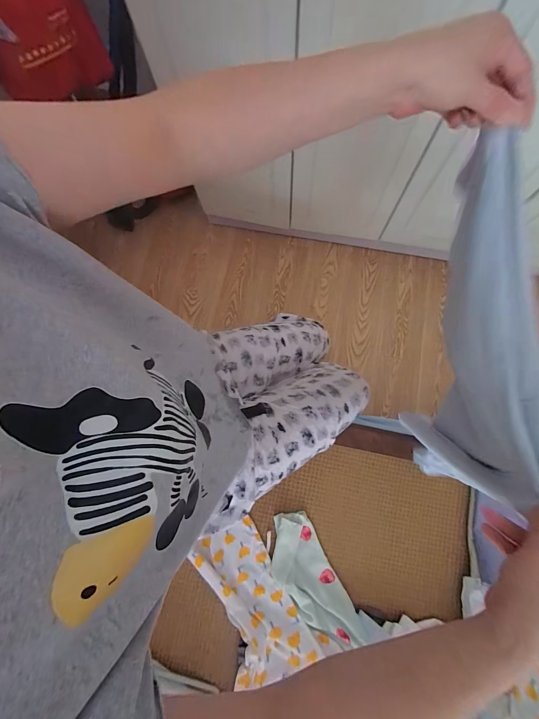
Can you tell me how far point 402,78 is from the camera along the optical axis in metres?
0.25

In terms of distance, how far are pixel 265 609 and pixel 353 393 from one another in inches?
18.41

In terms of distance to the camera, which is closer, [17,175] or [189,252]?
[17,175]

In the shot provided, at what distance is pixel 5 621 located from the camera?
6.37 inches

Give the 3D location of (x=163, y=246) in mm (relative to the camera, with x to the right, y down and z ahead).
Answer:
(-438, -471, 1277)

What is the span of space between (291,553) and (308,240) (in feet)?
3.65

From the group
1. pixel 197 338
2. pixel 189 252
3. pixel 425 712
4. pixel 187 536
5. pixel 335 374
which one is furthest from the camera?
pixel 189 252

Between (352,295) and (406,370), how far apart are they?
0.37m

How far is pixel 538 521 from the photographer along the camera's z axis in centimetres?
27.0

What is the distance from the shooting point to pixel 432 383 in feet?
3.52

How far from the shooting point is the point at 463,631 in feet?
0.81

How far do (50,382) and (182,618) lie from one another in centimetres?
62.8

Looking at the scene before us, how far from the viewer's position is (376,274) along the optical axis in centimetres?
120.5

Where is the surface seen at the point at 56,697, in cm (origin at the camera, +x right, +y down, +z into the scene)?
(-11.8, 18.8, 16.2)

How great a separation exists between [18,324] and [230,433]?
0.34 metres

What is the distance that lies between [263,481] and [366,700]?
0.33m

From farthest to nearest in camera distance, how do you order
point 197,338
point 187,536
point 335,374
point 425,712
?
1. point 335,374
2. point 197,338
3. point 187,536
4. point 425,712

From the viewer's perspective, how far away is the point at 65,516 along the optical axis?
21.1cm

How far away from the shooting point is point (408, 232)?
1036mm

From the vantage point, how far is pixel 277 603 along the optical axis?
0.57 meters

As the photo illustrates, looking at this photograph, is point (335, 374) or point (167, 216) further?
point (167, 216)

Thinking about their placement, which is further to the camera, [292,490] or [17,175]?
[292,490]

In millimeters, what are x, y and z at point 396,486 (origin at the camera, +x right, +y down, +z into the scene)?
(286, 283, 624)
